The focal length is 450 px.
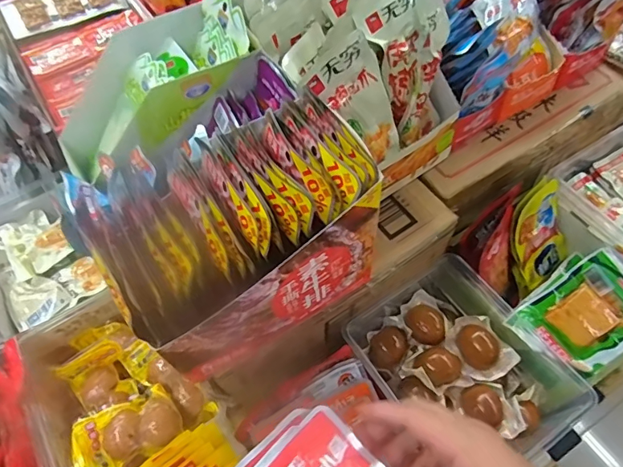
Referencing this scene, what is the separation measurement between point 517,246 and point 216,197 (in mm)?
367

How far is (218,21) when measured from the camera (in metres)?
0.40

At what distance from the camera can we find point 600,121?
52.4cm

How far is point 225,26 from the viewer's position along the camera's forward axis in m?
0.39

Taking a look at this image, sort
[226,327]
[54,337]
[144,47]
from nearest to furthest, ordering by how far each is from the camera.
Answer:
[226,327]
[144,47]
[54,337]

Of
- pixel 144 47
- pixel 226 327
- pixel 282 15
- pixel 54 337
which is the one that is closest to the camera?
pixel 226 327

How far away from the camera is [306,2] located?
1.256 feet

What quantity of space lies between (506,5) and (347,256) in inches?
13.04

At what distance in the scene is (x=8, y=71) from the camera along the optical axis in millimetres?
560

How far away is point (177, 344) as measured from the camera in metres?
0.30

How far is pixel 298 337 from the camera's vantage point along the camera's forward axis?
1.348ft

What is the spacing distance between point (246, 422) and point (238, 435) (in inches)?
0.49

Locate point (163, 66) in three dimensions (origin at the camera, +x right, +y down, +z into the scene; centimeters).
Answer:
(-13.0, -14.7, 39.7)

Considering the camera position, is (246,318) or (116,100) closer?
(246,318)

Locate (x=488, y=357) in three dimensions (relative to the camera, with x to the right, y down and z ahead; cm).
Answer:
(18.4, 12.9, 47.0)

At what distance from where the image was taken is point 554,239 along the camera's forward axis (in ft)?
1.82

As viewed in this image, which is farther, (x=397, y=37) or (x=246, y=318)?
(x=397, y=37)

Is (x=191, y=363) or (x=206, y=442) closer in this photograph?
(x=191, y=363)

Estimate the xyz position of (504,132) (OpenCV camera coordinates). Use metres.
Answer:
(0.213, -0.111, 0.500)

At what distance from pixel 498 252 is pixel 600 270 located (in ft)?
0.34

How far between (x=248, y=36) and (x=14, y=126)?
1.065ft

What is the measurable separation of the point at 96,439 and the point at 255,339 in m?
0.22

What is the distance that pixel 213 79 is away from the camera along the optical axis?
38.5cm
